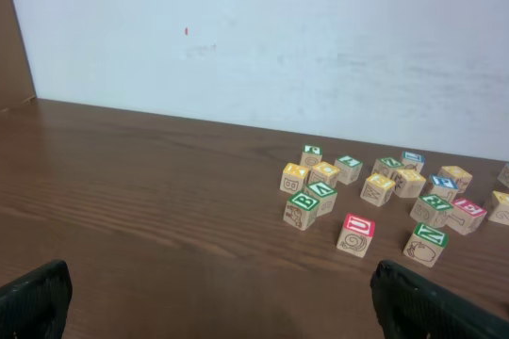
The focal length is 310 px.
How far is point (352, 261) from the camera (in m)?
0.326
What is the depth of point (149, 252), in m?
0.319
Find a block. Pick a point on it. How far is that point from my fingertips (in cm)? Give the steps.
Where the fingertips would meet: at (216, 278), depth ≈ 9.5 cm
Block: at (355, 235), depth ≈ 32.3 cm
Forward = object depth - fingertip depth = 32.3 - 9.5 = 22.8 cm
Right of the fingertips ≈ 14.6 cm
Down from the fingertips ≈ 3.6 cm
Distance = √(forward² + right² + down²) = √(22.8² + 14.6² + 3.6²) = 27.3 cm
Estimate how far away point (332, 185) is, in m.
0.433
